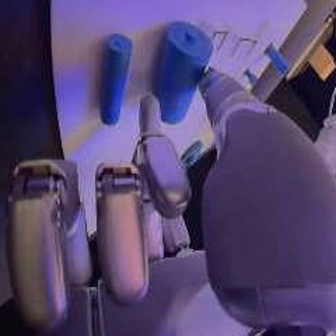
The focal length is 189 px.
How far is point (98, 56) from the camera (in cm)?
9.6
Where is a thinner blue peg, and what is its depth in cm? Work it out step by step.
Pixel: (115, 77)
Endpoints: (110, 125), (120, 33)
Span in the image = √((120 − 110)² + (125 − 33)²) = 93 px
Real span ≈ 4.9 cm
Distance = focal length × real span ÷ span in the image = 189 × 4.9 ÷ 93 = 10.0 cm
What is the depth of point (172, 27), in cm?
11.6
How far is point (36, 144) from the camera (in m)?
0.102
